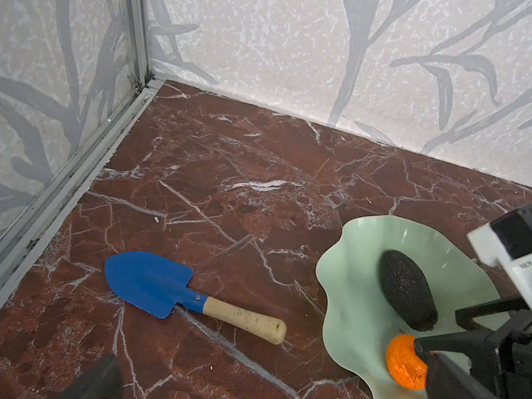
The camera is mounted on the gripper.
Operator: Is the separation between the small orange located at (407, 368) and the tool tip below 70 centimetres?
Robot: Yep.
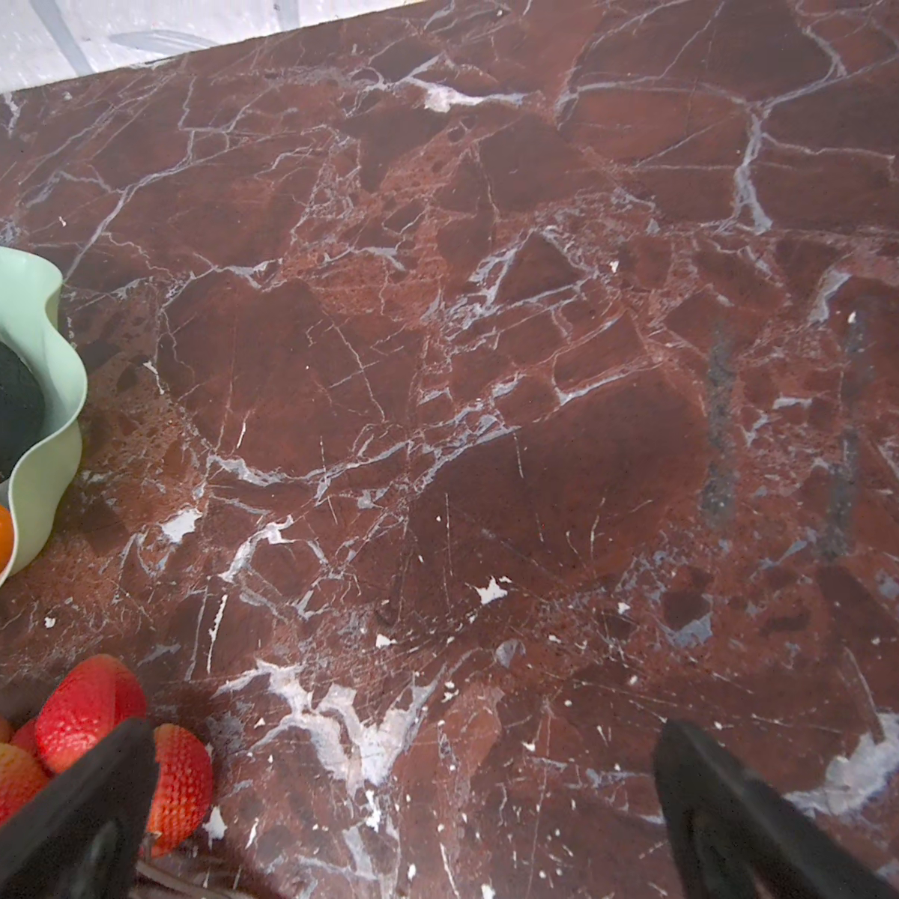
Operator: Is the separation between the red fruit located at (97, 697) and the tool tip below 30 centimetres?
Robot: Yep.
